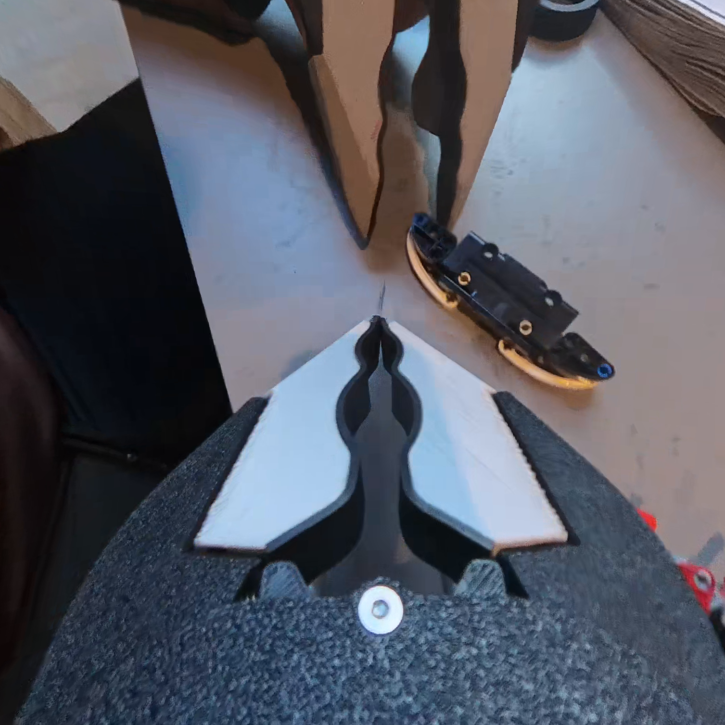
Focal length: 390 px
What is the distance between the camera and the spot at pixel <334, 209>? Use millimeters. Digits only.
190
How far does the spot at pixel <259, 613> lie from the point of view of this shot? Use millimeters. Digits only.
52
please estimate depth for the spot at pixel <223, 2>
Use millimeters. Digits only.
212
